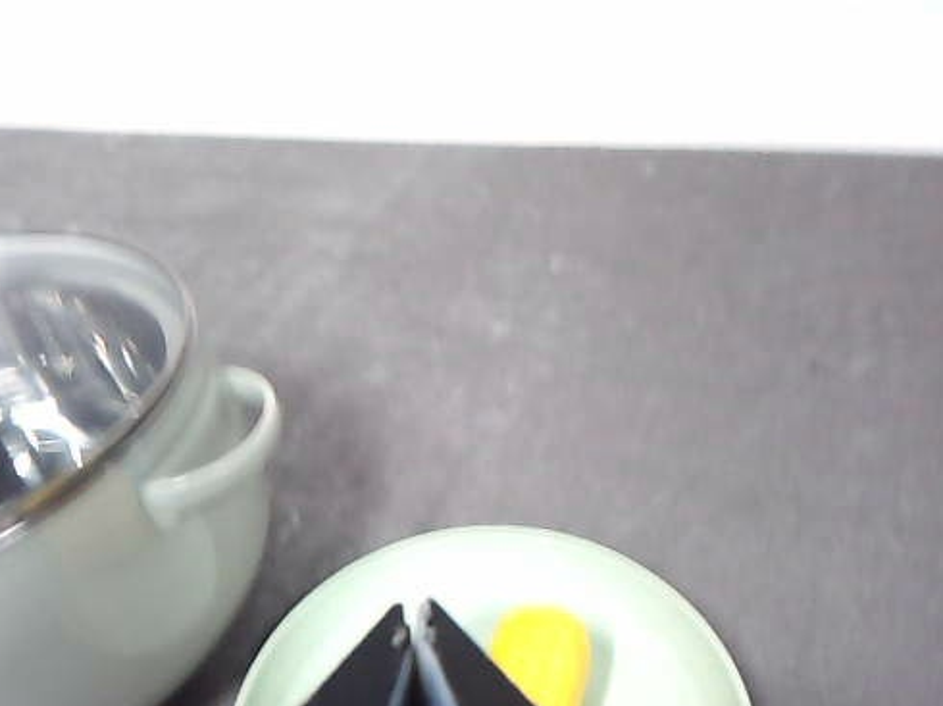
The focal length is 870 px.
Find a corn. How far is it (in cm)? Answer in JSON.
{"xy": [539, 647], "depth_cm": 33.5}
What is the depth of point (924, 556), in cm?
38.9
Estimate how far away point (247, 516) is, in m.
0.37
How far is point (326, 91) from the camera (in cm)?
80.4
